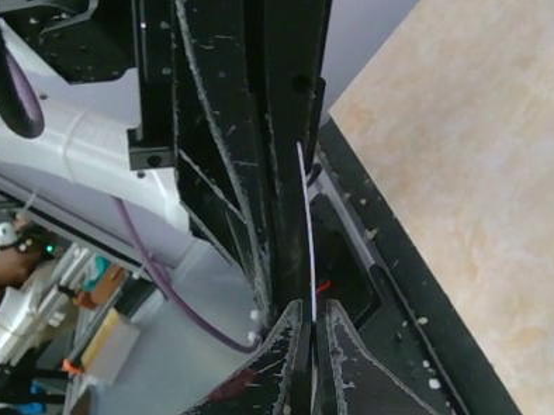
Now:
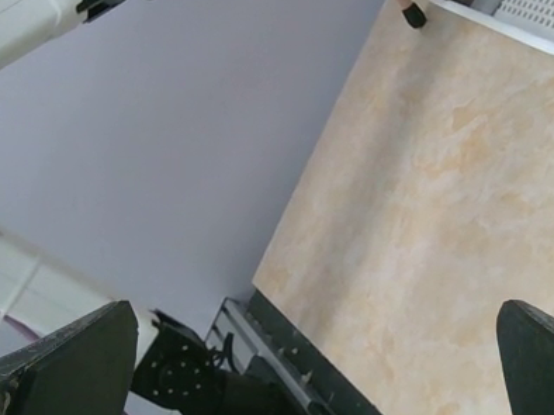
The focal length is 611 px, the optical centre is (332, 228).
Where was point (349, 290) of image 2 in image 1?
[443, 163]
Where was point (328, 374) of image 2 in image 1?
[398, 241]
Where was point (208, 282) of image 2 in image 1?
hidden
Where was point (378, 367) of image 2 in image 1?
[461, 258]
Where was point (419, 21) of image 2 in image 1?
out of view
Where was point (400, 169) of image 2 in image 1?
[540, 46]
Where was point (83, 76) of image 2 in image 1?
out of view
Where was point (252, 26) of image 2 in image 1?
out of view
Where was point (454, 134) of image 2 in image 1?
out of view
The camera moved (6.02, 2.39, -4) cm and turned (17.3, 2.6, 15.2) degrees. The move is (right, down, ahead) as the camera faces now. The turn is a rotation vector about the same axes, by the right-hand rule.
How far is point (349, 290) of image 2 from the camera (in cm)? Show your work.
Same point in image 1: (443, 163)
Lens distortion: small
Without the rotation = (443, 163) rotated by (-17.3, -2.6, -15.2) degrees = (419, 323)
Disparity in x = 419 − 349 = 70 px
Pixels from centre = 419 − 332 = 87 px
Depth = (focal length × move right − pixels from centre × move ahead) ÷ disparity = (611 × 6.02 − 87 × (-4)) ÷ 70 = (3678.22 − (-348)) ÷ 70 = 4026.22 ÷ 70 = 57.5 cm
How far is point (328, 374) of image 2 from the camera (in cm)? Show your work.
Same point in image 1: (398, 241)
Lens distortion: small
Without the rotation = (398, 241) rotated by (-17.3, -2.6, -15.2) degrees = (399, 415)
Disparity in x = 399 − 328 = 71 px
Pixels from centre = 399 − 332 = 67 px
Depth = (focal length × move right − pixels from centre × move ahead) ÷ disparity = (611 × 6.02 − 67 × (-4)) ÷ 71 = (3678.22 − (-268)) ÷ 71 = 3946.22 ÷ 71 = 55.6 cm
